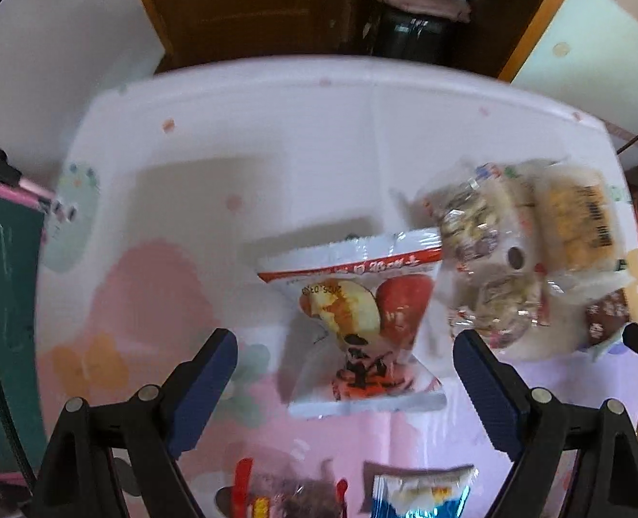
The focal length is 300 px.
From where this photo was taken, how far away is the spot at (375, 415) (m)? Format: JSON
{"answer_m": 0.173}
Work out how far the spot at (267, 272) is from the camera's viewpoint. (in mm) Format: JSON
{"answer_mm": 153}
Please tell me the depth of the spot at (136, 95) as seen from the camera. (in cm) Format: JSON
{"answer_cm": 24.2}
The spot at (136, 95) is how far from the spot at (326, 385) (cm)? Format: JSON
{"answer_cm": 33.2}
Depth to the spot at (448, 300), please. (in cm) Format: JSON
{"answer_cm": 18.6}
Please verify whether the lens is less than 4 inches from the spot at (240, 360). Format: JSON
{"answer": false}
